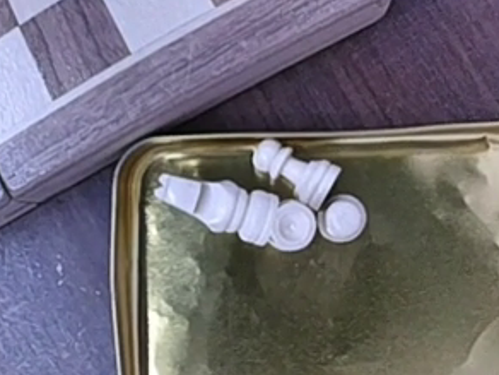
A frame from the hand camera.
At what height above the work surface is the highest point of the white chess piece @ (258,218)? 0.032 m.
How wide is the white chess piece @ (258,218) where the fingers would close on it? 0.013 m.
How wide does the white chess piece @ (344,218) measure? 0.014 m.
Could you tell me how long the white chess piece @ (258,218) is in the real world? 0.051 m.
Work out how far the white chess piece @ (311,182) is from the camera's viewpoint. 0.181 m.
